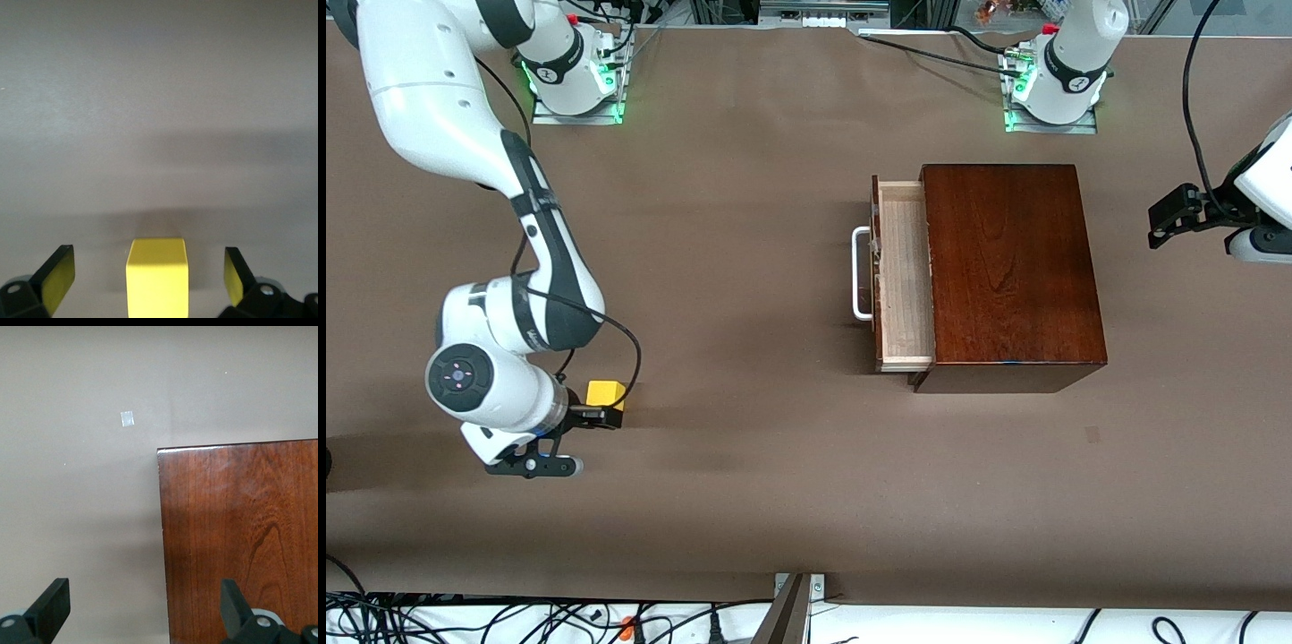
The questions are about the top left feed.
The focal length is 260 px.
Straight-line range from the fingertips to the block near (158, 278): 0.049 meters.
